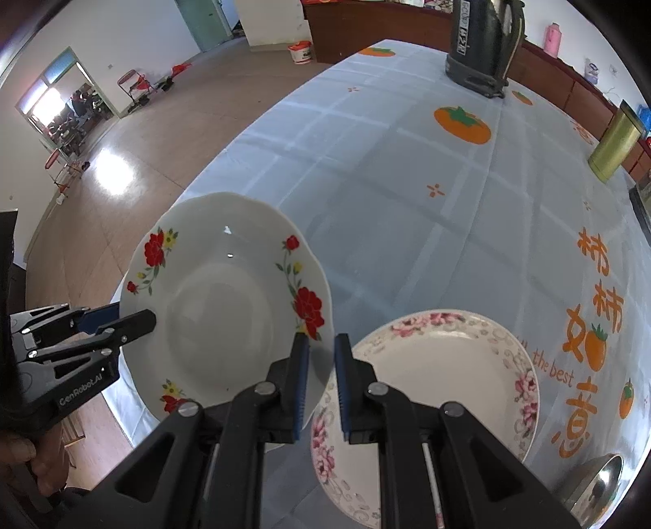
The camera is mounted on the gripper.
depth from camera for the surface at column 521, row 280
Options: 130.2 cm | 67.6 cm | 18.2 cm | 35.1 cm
18.2 cm
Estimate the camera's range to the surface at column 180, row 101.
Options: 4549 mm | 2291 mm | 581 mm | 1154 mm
2291 mm
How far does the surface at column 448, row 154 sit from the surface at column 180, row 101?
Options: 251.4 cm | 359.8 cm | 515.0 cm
359.8 cm
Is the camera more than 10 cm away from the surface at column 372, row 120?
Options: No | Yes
Yes
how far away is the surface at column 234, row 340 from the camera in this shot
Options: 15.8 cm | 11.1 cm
15.8 cm
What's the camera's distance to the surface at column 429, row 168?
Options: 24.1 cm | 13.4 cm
24.1 cm
